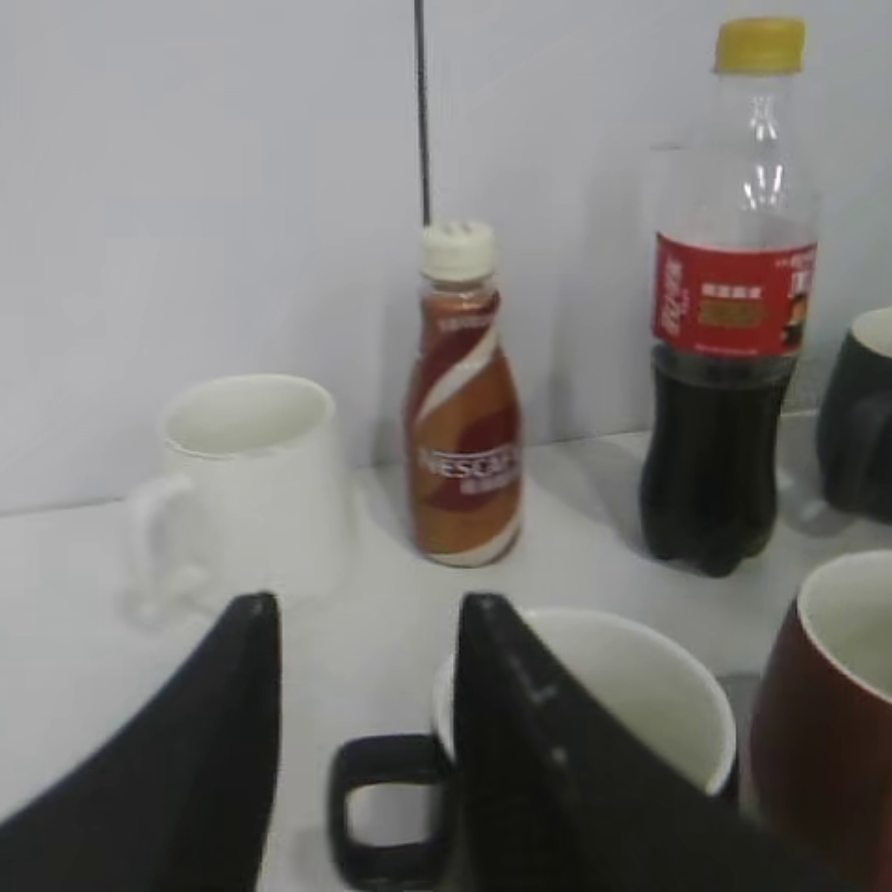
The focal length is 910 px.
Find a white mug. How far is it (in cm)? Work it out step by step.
Pixel: (251, 510)
Opposite edges: (126, 501), (350, 483)
Span in the image = √((350 − 126)² + (501 − 483)²) = 225 px
Physical span ≈ 10.1 cm
Depth = focal length × physical span / span in the image = 910 × 10.1 / 225 = 40.8 cm
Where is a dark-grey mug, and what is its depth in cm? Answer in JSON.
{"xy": [878, 419], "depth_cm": 41.3}
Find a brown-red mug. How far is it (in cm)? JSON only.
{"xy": [846, 720], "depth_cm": 25.6}
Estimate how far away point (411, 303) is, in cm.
49.4
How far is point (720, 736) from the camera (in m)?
0.239
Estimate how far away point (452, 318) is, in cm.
40.0
